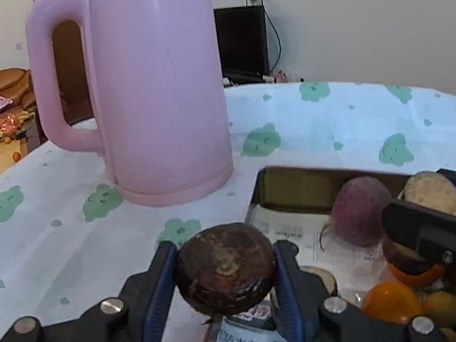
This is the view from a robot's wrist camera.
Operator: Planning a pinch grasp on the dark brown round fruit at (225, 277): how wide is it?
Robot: approx. 3.8 centimeters
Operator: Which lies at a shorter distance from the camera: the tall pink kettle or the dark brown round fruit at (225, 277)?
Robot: the dark brown round fruit
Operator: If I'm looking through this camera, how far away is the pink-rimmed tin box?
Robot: approx. 24.4 centimeters
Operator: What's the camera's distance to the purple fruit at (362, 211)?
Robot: approx. 19.4 centimeters
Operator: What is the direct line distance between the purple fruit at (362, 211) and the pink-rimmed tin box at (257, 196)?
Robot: approx. 8.7 centimeters
